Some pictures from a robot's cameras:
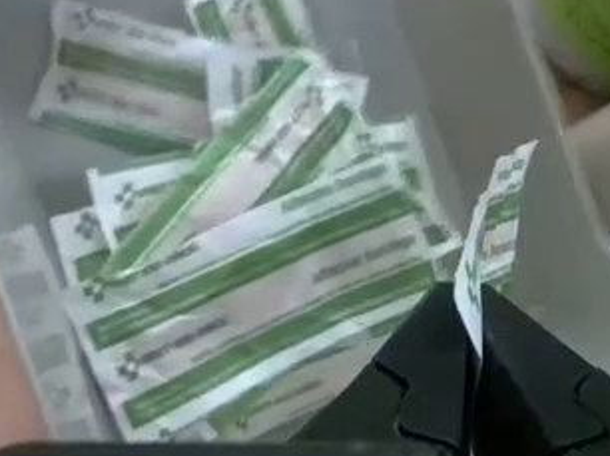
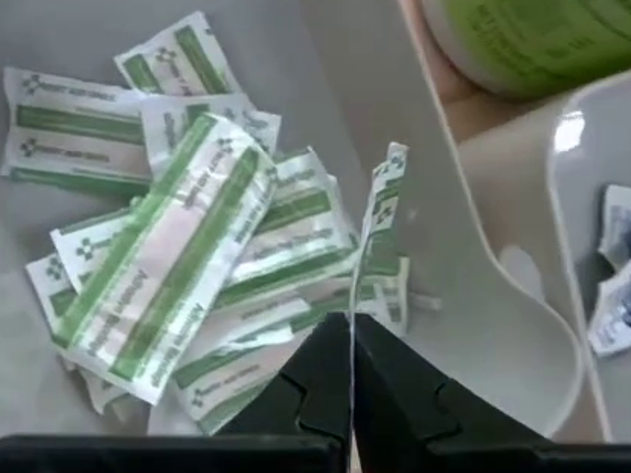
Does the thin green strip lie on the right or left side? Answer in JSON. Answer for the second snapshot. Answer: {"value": "left"}
